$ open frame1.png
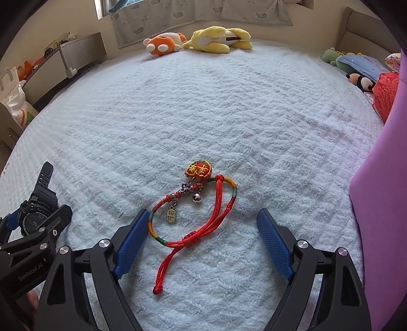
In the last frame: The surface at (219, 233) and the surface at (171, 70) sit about 36.7 cm from each other.
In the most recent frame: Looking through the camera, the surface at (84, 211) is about 11.1 cm away.
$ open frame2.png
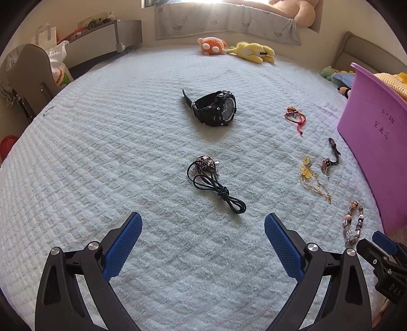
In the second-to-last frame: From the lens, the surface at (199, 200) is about 11.2 cm away.
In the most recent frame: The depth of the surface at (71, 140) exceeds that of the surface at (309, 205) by 5.6 cm.
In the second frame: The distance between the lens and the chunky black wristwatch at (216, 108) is 21.3 cm.
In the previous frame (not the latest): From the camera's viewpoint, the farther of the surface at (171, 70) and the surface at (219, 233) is the surface at (171, 70).
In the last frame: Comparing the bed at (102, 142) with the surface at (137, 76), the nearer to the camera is the bed at (102, 142).
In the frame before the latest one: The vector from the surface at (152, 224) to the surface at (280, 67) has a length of 46.8 cm.
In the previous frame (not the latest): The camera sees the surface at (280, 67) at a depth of 32.1 cm.
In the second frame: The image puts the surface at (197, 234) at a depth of 13.6 cm.
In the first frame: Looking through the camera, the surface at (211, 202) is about 11.1 cm away.
